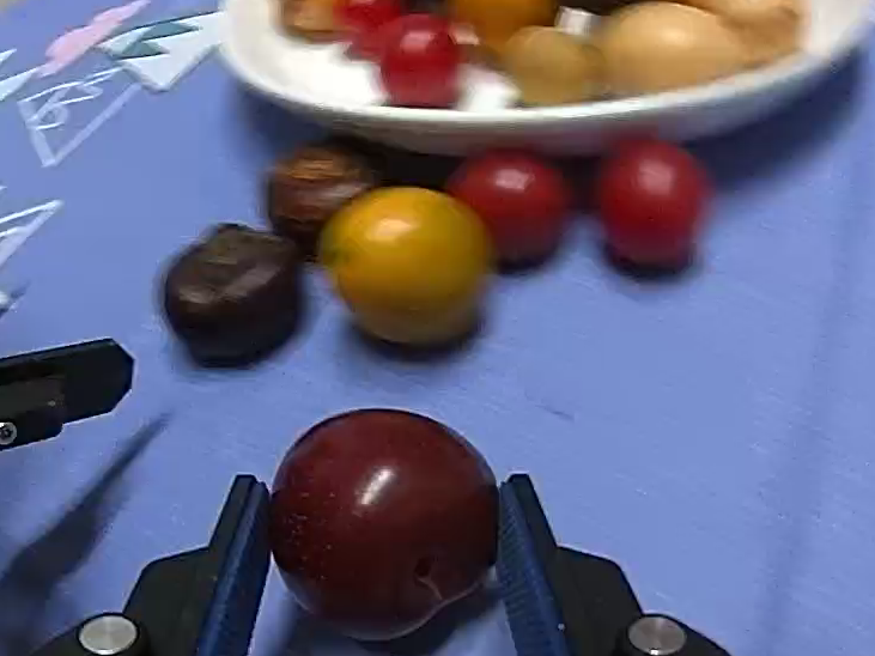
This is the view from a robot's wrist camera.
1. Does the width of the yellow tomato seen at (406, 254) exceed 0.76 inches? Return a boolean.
True
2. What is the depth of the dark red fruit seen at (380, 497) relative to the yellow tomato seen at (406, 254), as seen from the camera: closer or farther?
Closer.
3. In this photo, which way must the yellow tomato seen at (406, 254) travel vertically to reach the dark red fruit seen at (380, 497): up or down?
Down.
